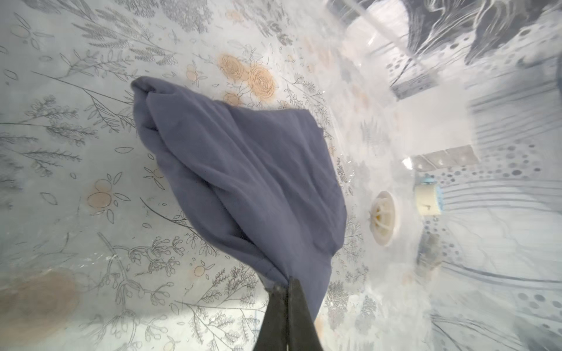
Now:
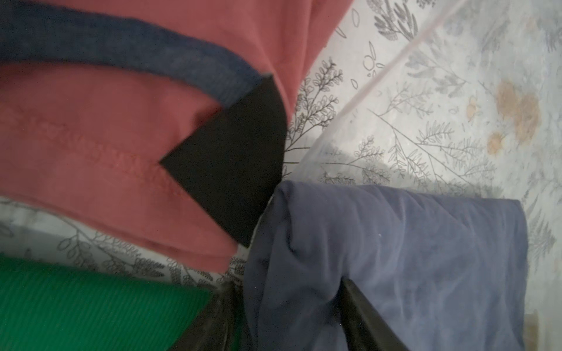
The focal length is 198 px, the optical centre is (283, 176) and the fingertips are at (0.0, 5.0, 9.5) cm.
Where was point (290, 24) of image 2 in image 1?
out of view
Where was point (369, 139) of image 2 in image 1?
[48, 99]
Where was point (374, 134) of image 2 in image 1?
[54, 95]
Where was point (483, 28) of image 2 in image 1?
[180, 14]
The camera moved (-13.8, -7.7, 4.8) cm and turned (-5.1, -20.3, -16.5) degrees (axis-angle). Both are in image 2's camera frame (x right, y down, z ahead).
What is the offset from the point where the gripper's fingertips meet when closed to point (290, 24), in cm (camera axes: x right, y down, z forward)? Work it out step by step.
In image 1: out of view, so can't triangulate
Depth ≈ 7.5 cm
Right of the camera ≈ 0.2 cm
Down from the camera ≈ -5.4 cm
Offset = (right, down, depth) − fingertips = (0.2, -5.4, 7.5) − (0.0, 5.0, 9.5) = (0.2, -10.4, -2.0) cm
If I closed now, would that point be between the fingertips? no
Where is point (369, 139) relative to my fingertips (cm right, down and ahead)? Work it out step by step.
In image 1: (48, 99)
Lens distortion: small
Corrected for the turn = (48, 99) rotated by (5.1, 20.3, 16.5) degrees = (188, 58)
Disparity in x = 188 − 369 = -181 px
Pixels from centre = 188 − 283 = -95 px
Depth = (focal length × move right − pixels from centre × move ahead) / disparity = (198 × (-13.8) − (-95) × 4.8) / (-181) = (-2732.4 − (-456)) / (-181) = -2276.4 / (-181) = 12.6 cm
Right of the camera = (x − centre x) × depth / focal length = (369 − 283) × 12.6 / 198 = 5.5 cm
Down from the camera = (y − centre y) × depth / focal length = (139 − 176) × 12.6 / 198 = -2.4 cm
Offset = (right, down, depth) − fingertips = (5.5, -2.4, 12.6) − (0.0, 5.0, 9.5) = (5.5, -7.4, 3.1) cm
If I closed now, would that point be between the fingertips? no
